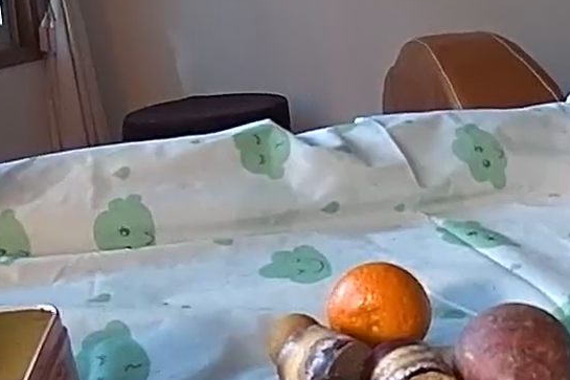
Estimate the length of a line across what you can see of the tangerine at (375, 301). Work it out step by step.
Actual size ≈ 4.6 cm
Edges: (333, 283), (429, 325)
Apparent size = √((429 − 333)² + (325 − 283)²) = 105 px
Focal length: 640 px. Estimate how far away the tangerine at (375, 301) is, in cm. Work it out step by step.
Depth = focal length × actual size / apparent size = 640 × 4.6 / 105 = 28.0 cm
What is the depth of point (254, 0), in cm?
241.9
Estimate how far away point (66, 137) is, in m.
2.31
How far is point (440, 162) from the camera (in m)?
0.49
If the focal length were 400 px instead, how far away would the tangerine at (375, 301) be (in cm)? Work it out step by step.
Depth = focal length × actual size / apparent size = 400 × 4.6 / 105 = 17.5 cm
